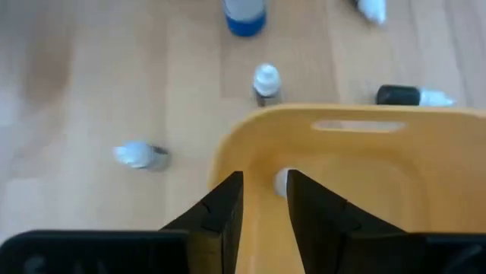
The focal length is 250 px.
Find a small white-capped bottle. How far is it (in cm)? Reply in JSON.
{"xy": [280, 181], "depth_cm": 17.6}
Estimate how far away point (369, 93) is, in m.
0.195
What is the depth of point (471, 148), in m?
0.124
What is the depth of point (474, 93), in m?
0.187
